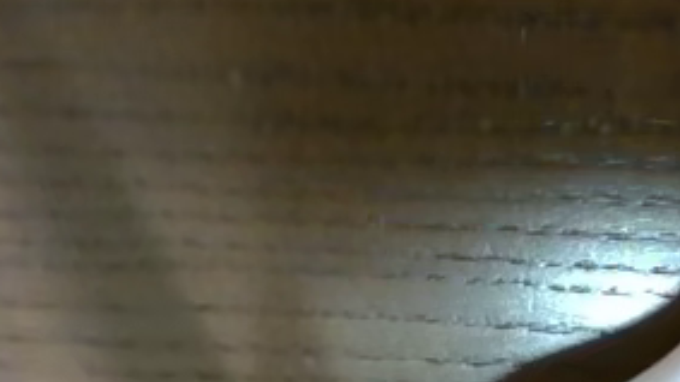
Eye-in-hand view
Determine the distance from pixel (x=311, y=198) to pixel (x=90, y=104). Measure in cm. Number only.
1.9
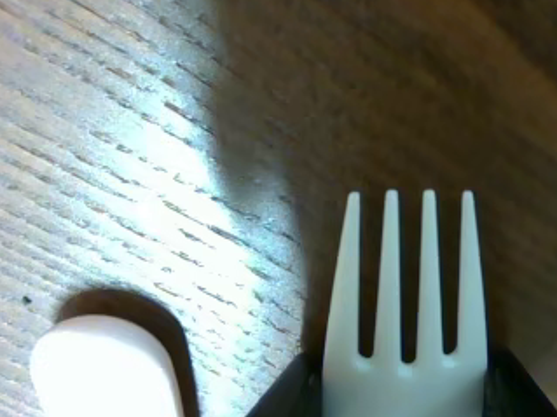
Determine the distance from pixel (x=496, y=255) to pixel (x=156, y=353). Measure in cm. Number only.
5.7
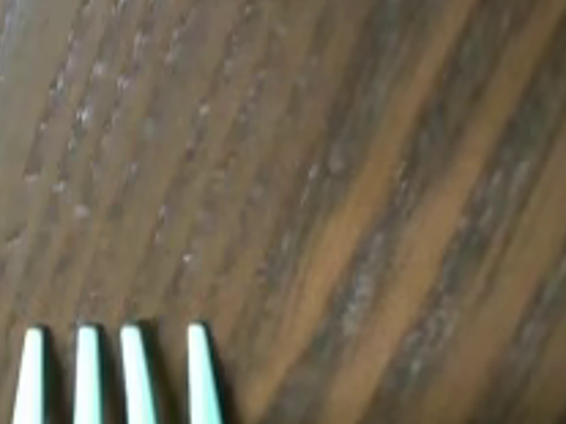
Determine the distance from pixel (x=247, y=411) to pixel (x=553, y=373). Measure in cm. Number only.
3.1
